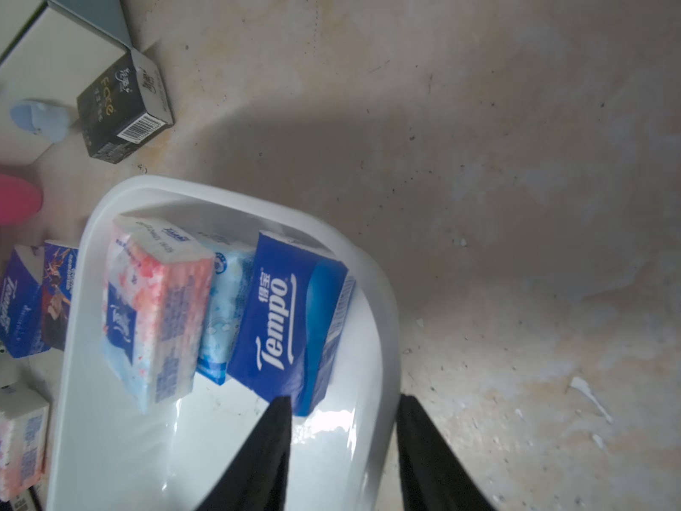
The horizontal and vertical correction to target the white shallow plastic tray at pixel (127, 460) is 12.5 centimeters to the left and 9.7 centimeters down.
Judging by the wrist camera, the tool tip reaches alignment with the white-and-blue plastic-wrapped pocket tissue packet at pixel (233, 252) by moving up.
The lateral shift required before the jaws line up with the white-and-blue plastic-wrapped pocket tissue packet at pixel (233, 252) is 4.3 centimeters to the left.
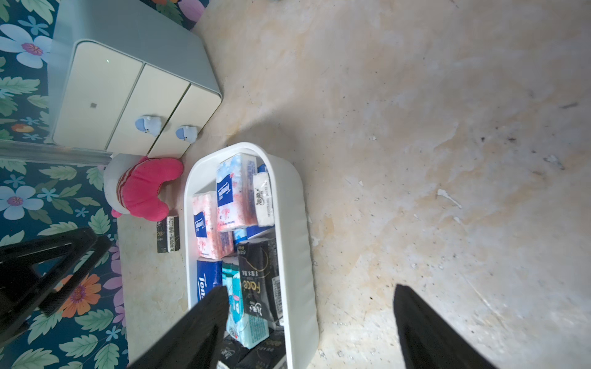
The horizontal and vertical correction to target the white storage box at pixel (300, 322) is 0.3 centimeters to the left and 11.0 centimeters down.
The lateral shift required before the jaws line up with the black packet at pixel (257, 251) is 4.1 centimeters to the left.
